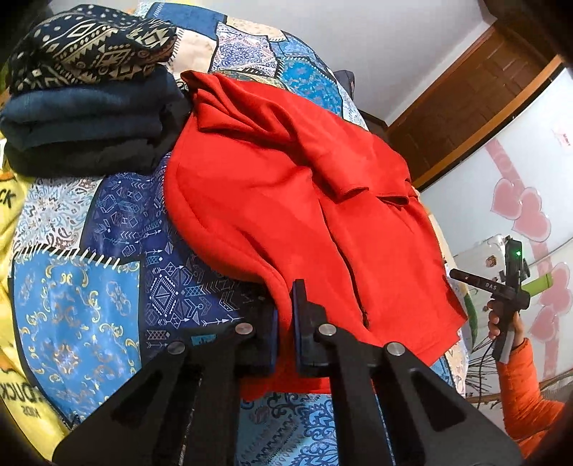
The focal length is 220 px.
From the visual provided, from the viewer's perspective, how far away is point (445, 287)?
1.008ft

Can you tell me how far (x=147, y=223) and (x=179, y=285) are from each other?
0.085m

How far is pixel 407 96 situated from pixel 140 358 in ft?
8.206

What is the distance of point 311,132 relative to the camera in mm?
255

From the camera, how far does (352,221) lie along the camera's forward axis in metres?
0.241

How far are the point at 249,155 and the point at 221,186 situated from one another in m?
0.067

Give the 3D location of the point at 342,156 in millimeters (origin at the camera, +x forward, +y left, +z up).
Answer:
(271, -73, 97)

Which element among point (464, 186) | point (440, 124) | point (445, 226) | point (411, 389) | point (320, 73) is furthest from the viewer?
point (440, 124)

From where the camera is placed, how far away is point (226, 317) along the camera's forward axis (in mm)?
167

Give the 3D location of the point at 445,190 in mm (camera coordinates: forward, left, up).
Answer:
(1053, -955, 238)

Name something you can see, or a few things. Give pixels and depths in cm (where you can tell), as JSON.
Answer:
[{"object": "large red zip-up garment", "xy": [287, 200], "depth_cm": 20.9}, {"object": "blue patchwork bedspread", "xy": [89, 294]}]

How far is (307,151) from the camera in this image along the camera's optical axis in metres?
0.252

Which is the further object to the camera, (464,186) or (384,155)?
(464,186)

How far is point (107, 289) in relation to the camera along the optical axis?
155 mm

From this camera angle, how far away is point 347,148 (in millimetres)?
298

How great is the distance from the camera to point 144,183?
23.2 centimetres

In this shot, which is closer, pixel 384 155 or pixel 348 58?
pixel 384 155

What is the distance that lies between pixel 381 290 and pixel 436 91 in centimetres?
225.2
